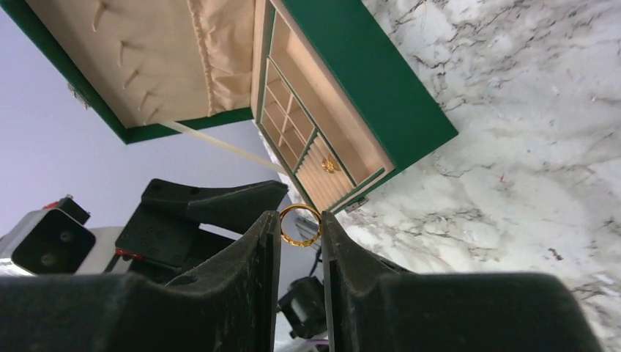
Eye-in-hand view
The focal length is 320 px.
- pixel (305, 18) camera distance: 23 centimeters.
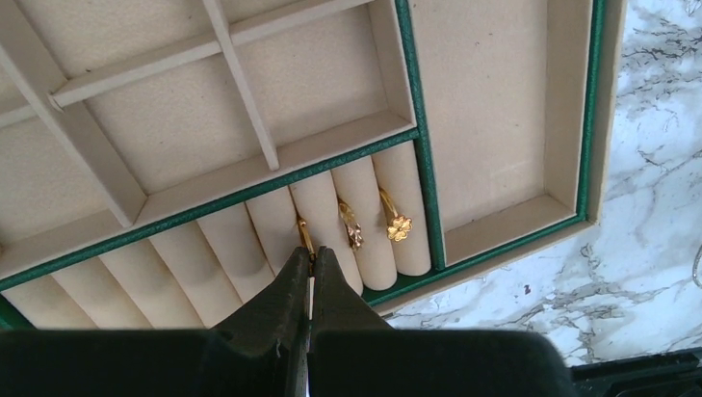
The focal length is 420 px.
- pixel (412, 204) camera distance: 15 centimeters.
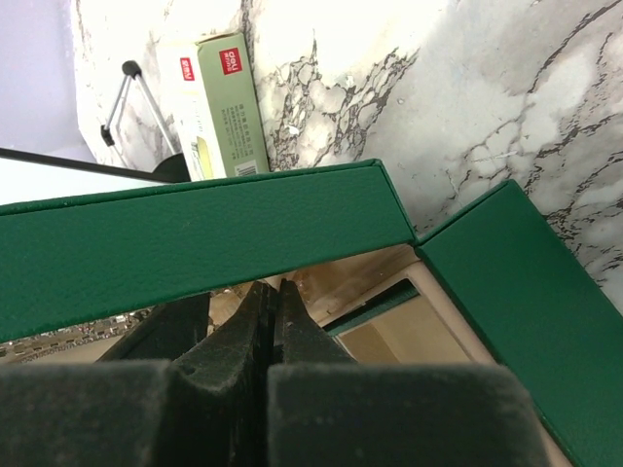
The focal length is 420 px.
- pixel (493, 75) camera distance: 15 centimeters.
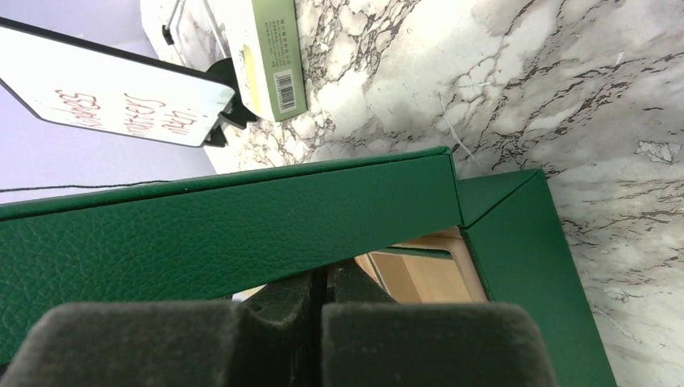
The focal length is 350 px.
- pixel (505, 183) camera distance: 15 centimeters.
